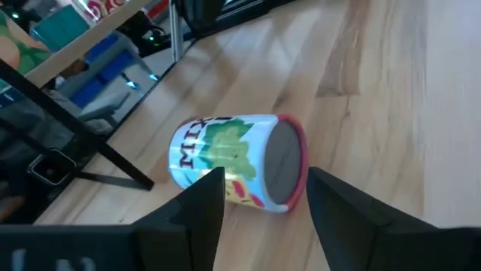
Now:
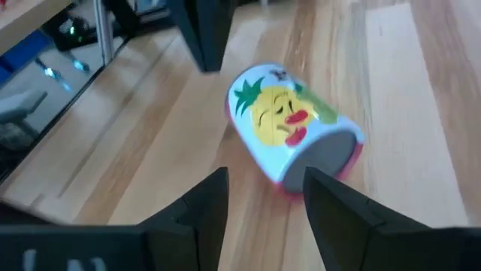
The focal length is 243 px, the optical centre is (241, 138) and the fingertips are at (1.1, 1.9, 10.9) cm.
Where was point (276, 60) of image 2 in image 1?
[328, 42]
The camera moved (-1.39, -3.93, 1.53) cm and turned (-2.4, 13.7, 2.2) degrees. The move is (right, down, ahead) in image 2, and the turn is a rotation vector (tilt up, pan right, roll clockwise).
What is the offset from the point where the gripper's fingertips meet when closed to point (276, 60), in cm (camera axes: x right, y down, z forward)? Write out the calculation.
In image 1: (328, 42)
Lens distortion: small
With the camera's turn undone = (328, 42) rotated by (2.4, -13.7, -2.2) degrees = (264, 33)
Shift in y = 33 - 60 = -27 px
Pixels from centre = 33 - 138 = -105 px
Depth = (focal length * move down - pixels from centre * move ahead) / shift = (243 * (-3.93) - (-105) * 1.53) / (-27) = (-954.99 - (-160.65)) / (-27) = -794.34 / (-27) = 29.4 cm
Right of the camera = (x - centre x) * depth / focal length = (276 - 241) * 29.4 / 243 = 4.2 cm
Down from the camera = (y - centre y) * depth / focal length = (60 - 138) * 29.4 / 243 = -9.4 cm
From the fingertips = (right, down, depth) - fingertips = (4.2, -9.4, 29.4) - (1.1, 1.9, 10.9) = (3.1, -11.3, 18.5) cm
If I closed now, would that point be between the fingertips? no
